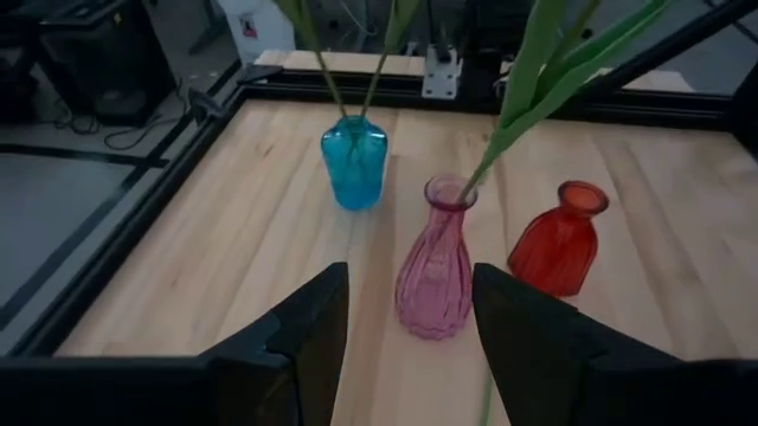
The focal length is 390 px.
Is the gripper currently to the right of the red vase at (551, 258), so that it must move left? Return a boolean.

false

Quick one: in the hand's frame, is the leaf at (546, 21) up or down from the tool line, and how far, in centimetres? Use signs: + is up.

7.6

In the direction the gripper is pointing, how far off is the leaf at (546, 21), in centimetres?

6.6

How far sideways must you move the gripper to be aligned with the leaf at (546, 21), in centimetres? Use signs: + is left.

-5.3

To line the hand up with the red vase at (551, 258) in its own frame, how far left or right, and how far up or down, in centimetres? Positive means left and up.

(-13.3, -8.8)

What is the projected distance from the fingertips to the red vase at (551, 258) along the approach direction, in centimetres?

19.6

